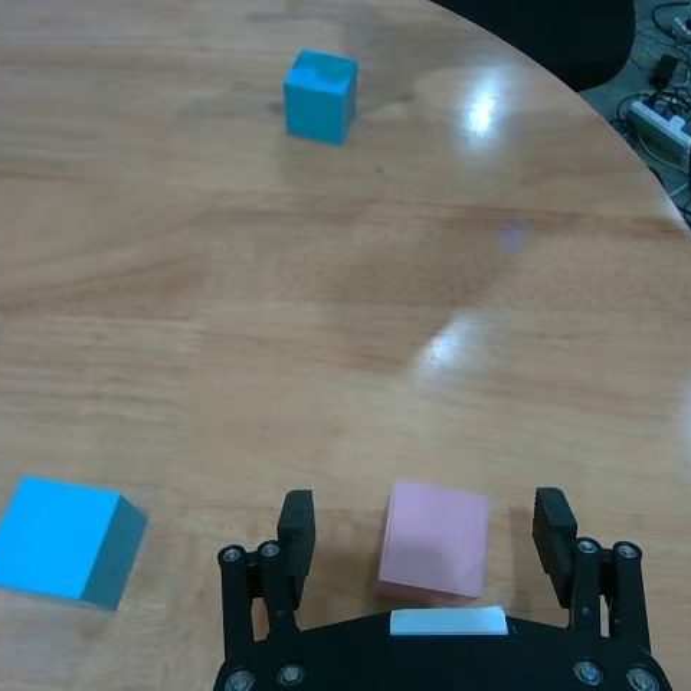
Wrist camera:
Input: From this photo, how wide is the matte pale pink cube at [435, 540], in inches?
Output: 1.2 inches
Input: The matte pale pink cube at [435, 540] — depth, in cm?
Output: 16.6 centimetres
